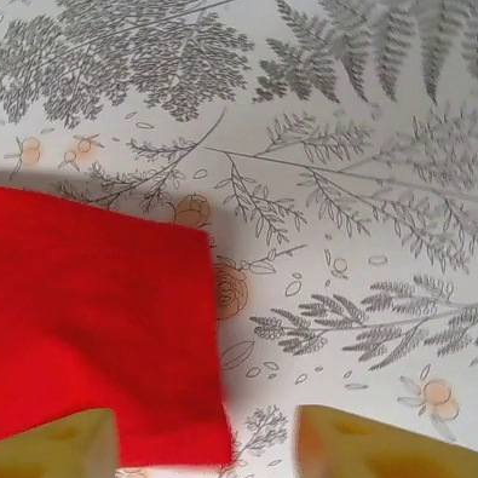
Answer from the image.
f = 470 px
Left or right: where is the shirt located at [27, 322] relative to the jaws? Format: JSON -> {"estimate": "left"}
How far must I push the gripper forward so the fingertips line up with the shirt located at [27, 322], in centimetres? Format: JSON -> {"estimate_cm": 9.9}
